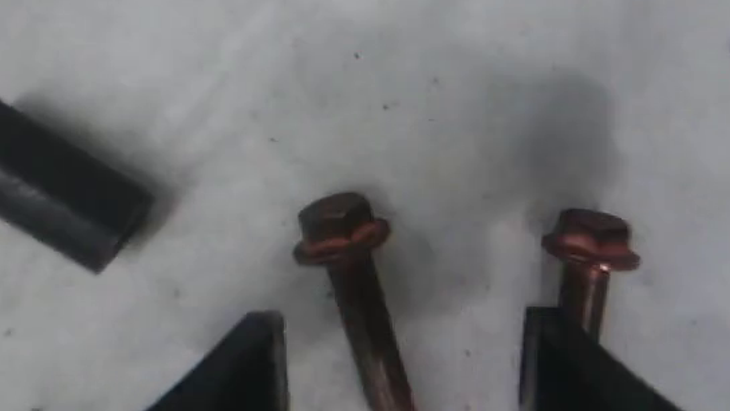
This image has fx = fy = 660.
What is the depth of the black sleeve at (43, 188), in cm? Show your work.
Real size ≈ 1.9 cm
Opposite edges: (20, 228), (71, 141)
Apparent size = √((71 - 20)² + (228 - 141)²) = 101 px
Distance from the camera = focal length · real size / apparent size = 660 · 1.9 / 101 = 12.4 cm
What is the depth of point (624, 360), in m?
0.17
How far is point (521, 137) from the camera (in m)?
0.16
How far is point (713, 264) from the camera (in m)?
0.17
